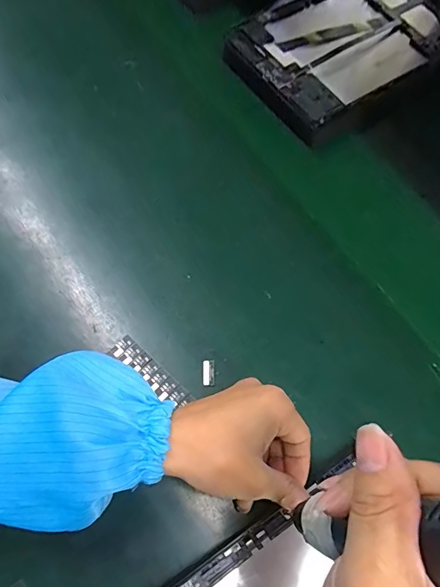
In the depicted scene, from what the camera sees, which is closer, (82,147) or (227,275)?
(227,275)

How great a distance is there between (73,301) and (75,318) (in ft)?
0.053

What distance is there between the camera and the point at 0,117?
0.406m

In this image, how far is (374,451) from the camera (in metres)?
0.147

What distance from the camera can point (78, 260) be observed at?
0.334m

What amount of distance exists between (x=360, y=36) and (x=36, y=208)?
38.8cm

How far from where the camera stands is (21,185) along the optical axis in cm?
36.6

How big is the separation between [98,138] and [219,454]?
1.084 ft

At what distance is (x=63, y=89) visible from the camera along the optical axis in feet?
1.426

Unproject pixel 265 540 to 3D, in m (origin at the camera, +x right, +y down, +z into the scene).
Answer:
(0.031, 0.167, 0.241)

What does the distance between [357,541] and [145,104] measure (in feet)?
1.377

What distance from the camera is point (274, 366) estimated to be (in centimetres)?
31.8

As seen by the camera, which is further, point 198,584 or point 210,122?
point 210,122

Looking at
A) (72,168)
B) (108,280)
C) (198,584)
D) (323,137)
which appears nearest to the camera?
(198,584)

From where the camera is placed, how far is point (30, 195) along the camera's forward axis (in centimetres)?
36.1

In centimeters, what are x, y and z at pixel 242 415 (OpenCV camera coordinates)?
(1.3, 7.6, 23.1)

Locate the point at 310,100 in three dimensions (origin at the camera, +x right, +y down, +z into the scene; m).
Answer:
(0.085, -0.181, 0.434)

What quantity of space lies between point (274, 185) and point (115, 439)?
0.995ft

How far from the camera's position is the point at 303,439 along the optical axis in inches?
9.90

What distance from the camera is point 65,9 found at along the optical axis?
18.33 inches

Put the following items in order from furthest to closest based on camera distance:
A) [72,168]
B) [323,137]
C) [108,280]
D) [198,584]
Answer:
[323,137]
[72,168]
[108,280]
[198,584]

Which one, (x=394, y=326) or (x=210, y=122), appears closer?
(x=394, y=326)
